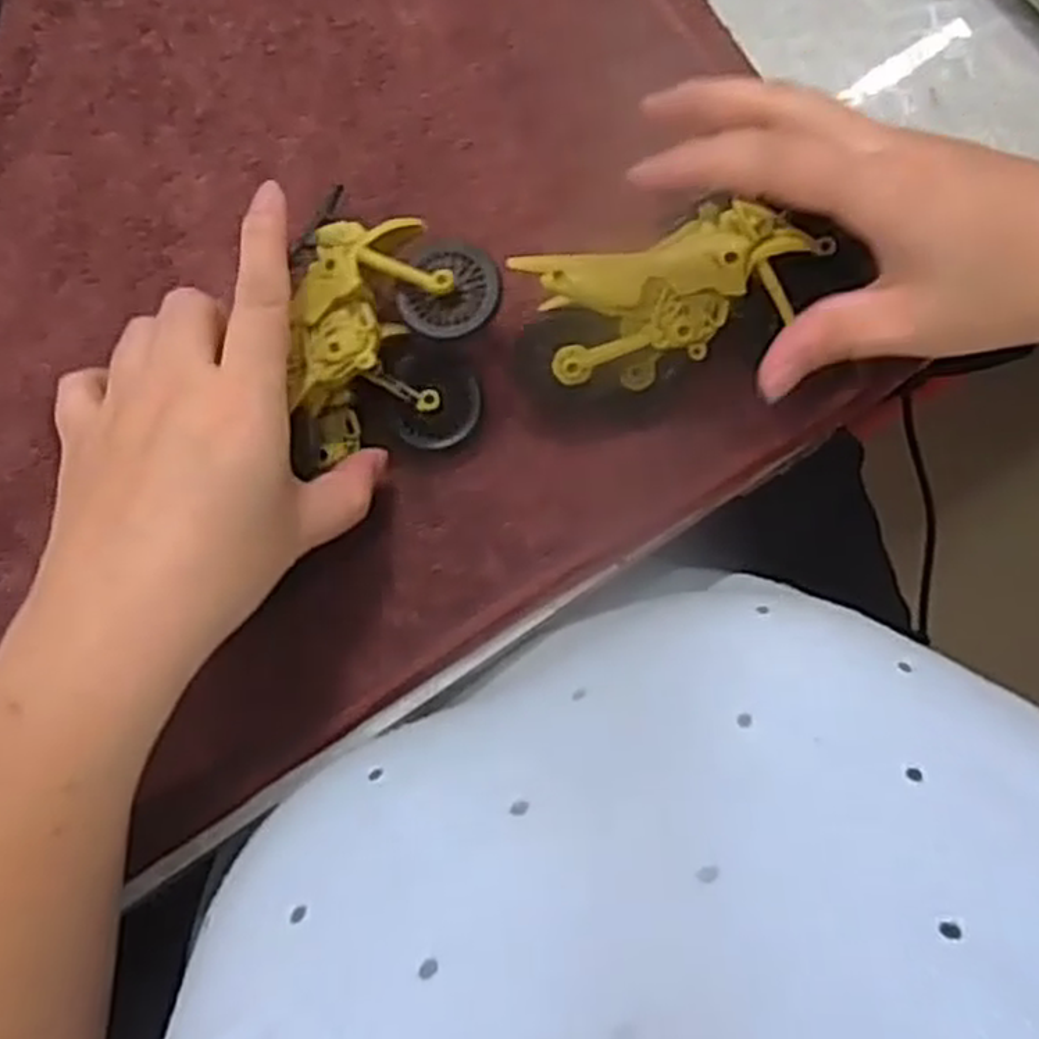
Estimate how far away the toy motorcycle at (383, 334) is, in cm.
36.7
